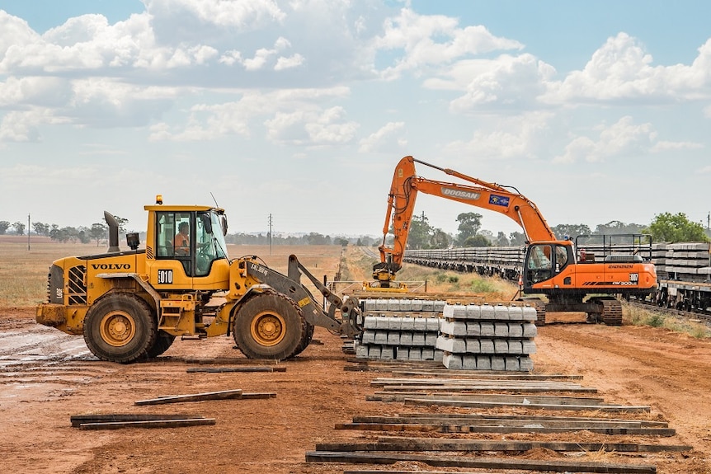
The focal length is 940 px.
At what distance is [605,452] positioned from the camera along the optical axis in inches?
405

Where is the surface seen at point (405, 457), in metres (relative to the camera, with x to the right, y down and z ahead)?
(0.51, 2.26, 9.64)

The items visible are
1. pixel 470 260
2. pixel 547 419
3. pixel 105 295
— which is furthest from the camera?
pixel 470 260

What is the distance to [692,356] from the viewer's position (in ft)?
66.3

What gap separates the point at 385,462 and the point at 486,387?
16.5 feet

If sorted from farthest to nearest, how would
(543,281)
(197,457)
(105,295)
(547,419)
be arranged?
(543,281) → (105,295) → (547,419) → (197,457)

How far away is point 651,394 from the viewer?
14.6 metres

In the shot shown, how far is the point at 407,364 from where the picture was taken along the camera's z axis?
17.2m

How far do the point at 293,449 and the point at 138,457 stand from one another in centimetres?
163

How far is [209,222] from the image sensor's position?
17891 millimetres

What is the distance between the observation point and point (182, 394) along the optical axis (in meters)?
13.9

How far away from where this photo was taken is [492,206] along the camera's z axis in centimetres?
2842

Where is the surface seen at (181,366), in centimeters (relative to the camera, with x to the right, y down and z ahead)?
(-319, 238, 1738)

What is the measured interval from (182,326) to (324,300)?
662 centimetres

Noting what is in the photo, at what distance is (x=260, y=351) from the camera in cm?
1753

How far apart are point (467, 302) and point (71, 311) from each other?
25.0 ft

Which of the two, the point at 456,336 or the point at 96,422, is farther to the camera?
the point at 456,336

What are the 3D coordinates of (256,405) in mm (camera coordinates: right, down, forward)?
(-1364, 2310, 12961)

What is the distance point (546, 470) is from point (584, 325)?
19895 mm

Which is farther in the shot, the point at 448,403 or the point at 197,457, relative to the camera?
the point at 448,403

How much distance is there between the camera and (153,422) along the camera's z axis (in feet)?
37.1

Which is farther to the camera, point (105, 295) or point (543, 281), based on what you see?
point (543, 281)

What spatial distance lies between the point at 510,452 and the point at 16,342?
14966mm
